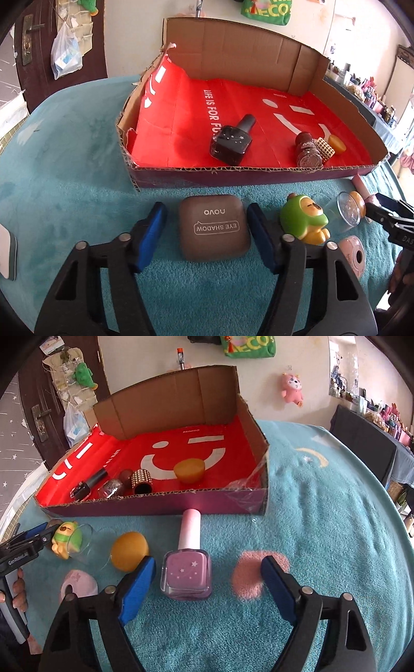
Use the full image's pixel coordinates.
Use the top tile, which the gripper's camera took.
Q: What's the z-distance of pixel (260, 293) from the camera? Tell me briefly.
A: Close to 8.1 centimetres.
Q: What's the z-distance of the brown eye shadow case at (215, 228) from the camera? Tell me briefly.
A: Close to 9.7 centimetres.
Q: What's the z-distance of the glittery bottle at (309, 153) from the camera? Tell me briefly.
A: Close to 14.6 centimetres.
Q: What's the z-distance of the yellow cap at (337, 144) from the camera? Tell me briefly.
A: Close to 18.5 centimetres.
Q: What's the z-distance of the cardboard box at (258, 169) from the camera? Tell me briefly.
A: Close to 10.3 centimetres.
